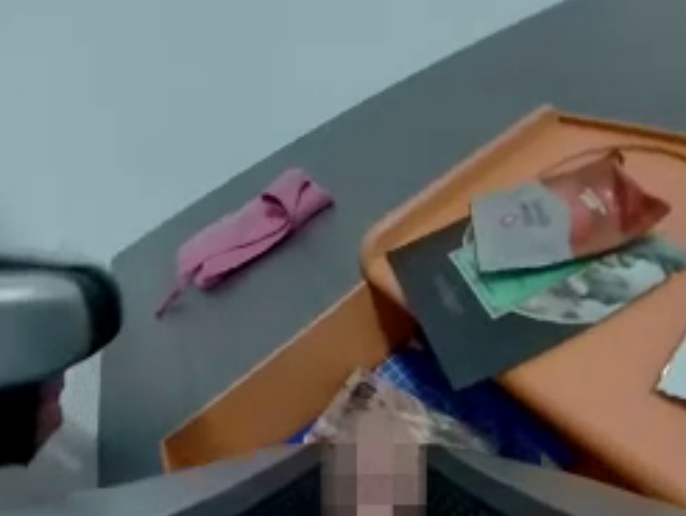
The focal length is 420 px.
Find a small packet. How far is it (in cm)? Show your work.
Position in the image: (581, 213)
Edges: (474, 247), (640, 190)
Apparent size = √((640 - 474)² + (247 - 190)²) = 176 px
Physical size ≈ 6.7 cm
Distance from the camera = focal length · physical size / apparent size = 420 · 6.7 / 176 = 16.0 cm
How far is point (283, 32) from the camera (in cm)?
54.9
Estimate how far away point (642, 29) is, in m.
0.49
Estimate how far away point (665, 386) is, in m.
0.09
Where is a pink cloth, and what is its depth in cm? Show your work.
Position in the image: (294, 199)
Edges: (176, 282), (315, 184)
Apparent size = √((315 - 176)² + (282 - 184)²) = 170 px
Physical size ≈ 16.2 cm
Distance from the camera = focal length · physical size / apparent size = 420 · 16.2 / 170 = 40.0 cm
